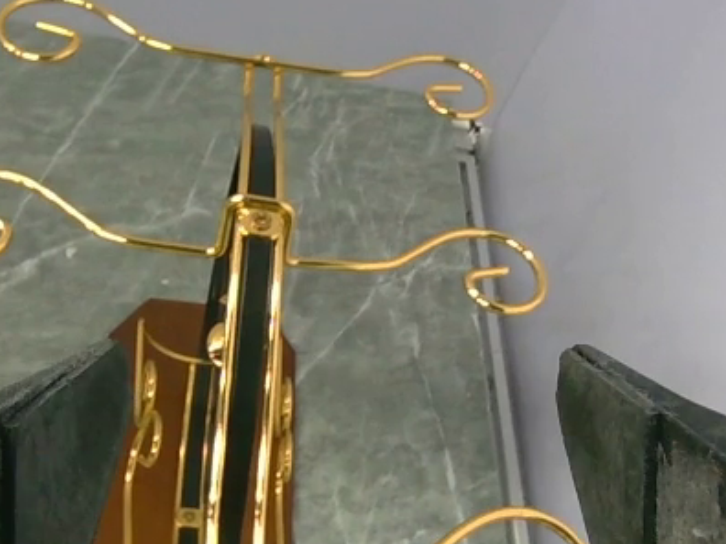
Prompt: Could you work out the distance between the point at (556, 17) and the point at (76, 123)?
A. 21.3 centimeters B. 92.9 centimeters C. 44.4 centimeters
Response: C. 44.4 centimeters

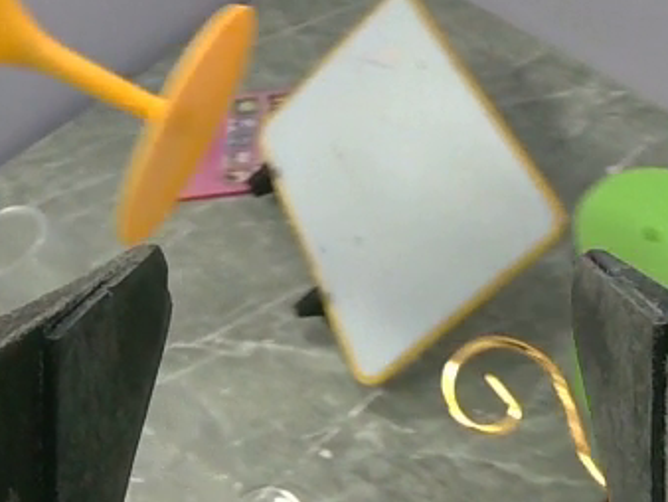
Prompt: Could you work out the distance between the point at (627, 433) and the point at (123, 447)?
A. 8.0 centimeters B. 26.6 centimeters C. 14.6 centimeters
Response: A. 8.0 centimeters

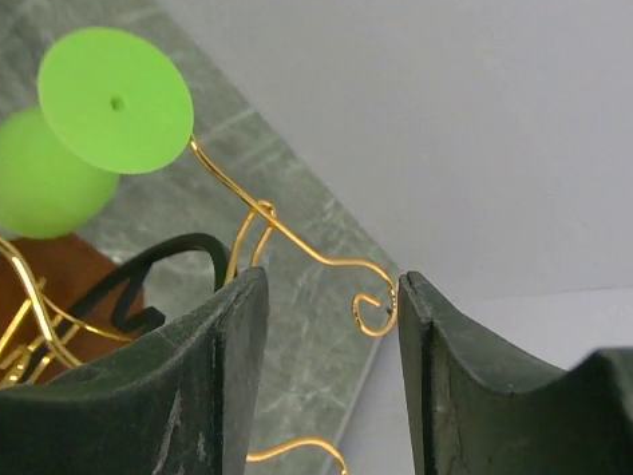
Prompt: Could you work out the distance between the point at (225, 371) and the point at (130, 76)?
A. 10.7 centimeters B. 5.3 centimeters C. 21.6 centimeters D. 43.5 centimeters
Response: C. 21.6 centimeters

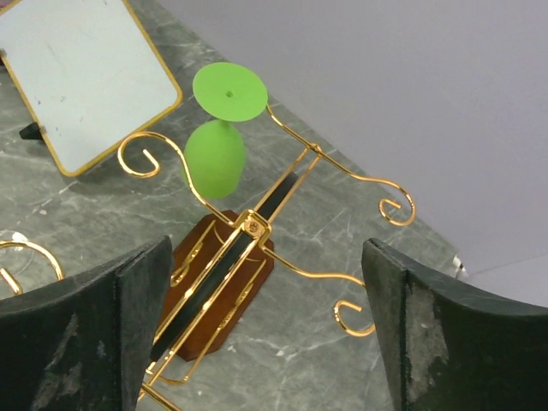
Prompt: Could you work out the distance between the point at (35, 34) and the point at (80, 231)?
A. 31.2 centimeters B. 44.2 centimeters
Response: A. 31.2 centimeters

